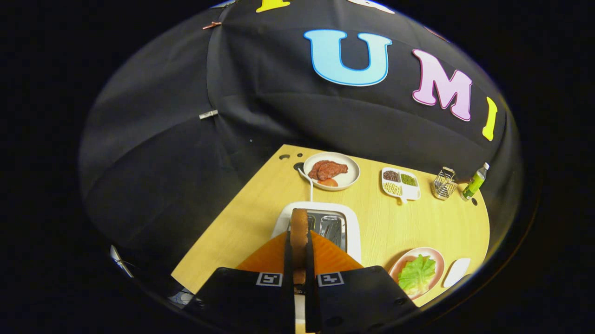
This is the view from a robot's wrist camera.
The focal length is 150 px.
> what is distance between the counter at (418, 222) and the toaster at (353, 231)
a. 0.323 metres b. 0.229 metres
a
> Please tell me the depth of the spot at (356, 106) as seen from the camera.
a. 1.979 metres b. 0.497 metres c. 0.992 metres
b
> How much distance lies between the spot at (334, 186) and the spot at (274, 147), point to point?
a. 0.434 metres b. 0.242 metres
a
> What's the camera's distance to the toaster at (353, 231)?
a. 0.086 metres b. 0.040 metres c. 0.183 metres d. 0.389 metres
c
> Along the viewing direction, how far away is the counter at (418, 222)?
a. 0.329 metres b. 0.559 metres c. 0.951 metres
a
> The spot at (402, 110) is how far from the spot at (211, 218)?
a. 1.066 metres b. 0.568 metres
a
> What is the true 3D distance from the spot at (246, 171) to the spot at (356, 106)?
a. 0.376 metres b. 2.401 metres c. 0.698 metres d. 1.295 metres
c
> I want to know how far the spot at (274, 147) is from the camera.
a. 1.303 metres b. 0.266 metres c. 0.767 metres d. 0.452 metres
c
